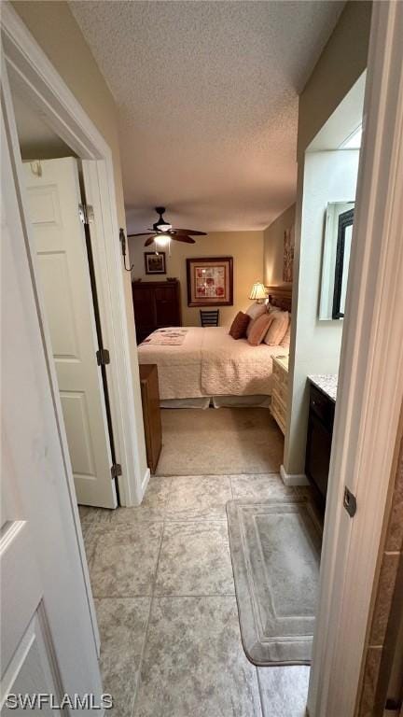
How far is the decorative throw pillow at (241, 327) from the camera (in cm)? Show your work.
Opposite edges: (244, 312), (235, 340)
Real size ≈ 40.0 cm
Size in the image = √((244 - 235)² + (340 - 312)²) = 29 px
Focal length ≈ 290 px
Distance from the camera = focal length × real size / size in the image = 290 × 40.0 / 29 = 400.0 cm
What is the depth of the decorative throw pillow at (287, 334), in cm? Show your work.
Opposite edges: (290, 321), (283, 348)
Real size ≈ 32.8 cm
Size in the image = √((290 - 283)² + (348 - 321)²) = 28 px
Distance from the camera = focal length × real size / size in the image = 290 × 32.8 / 28 = 339.7 cm
